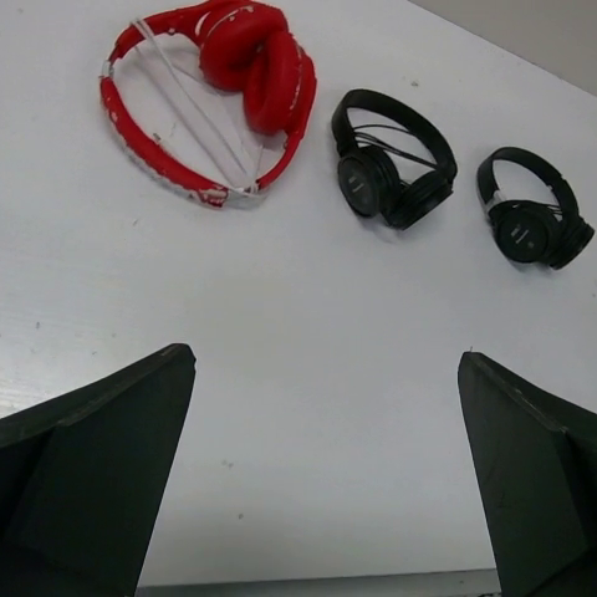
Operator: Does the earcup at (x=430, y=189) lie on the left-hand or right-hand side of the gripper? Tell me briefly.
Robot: The earcup at (x=430, y=189)? right.
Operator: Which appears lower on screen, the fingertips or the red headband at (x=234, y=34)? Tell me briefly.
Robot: The fingertips are lower in the picture.
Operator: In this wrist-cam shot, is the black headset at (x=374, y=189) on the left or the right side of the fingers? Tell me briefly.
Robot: It's right for the black headset at (x=374, y=189).
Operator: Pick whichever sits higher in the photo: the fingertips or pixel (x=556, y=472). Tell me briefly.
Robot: The fingertips are higher in the photo.
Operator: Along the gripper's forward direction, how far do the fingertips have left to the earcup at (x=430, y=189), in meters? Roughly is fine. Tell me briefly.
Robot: 0.31 m or so.
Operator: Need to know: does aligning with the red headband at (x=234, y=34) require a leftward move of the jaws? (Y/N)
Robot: Y.
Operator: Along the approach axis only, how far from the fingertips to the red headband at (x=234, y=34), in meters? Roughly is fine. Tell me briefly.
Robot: The red headband at (x=234, y=34) is 0.37 m ahead.
